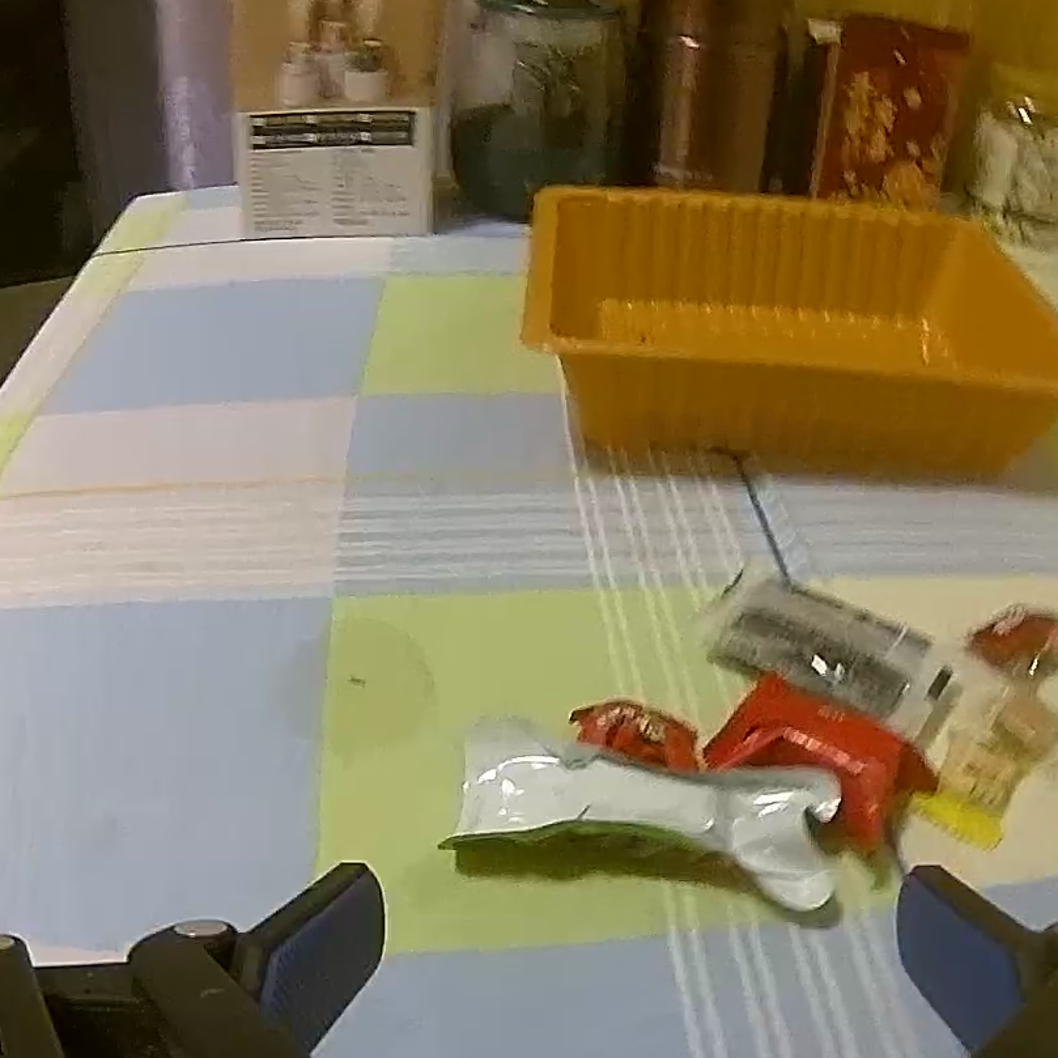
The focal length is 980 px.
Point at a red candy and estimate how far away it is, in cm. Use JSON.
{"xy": [781, 726], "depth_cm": 29.8}
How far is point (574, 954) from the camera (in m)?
0.261
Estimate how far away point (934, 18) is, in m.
0.660
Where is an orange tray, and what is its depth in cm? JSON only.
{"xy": [744, 372], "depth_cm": 40.0}
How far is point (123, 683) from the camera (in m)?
0.310
